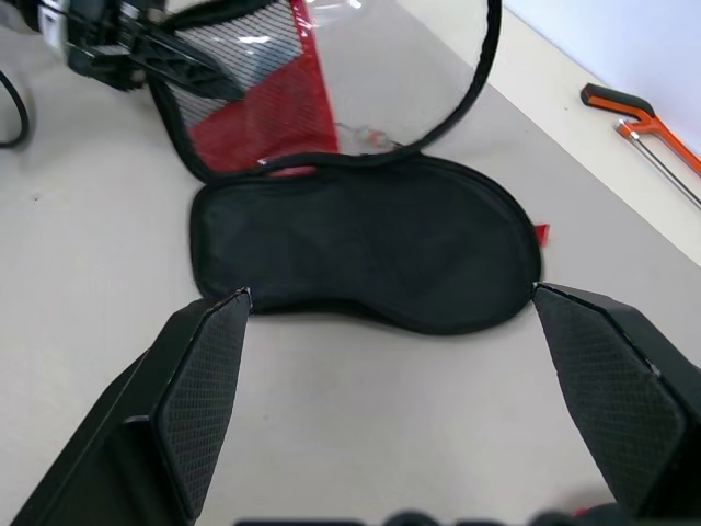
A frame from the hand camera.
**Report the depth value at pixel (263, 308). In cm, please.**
approx. 27.1 cm

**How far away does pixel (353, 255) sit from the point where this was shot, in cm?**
approx. 30.8 cm

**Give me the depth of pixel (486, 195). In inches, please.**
approx. 14.4 in

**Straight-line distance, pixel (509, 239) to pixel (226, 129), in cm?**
approx. 23.6 cm

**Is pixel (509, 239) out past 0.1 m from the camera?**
yes

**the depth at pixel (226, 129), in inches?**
approx. 12.6 in

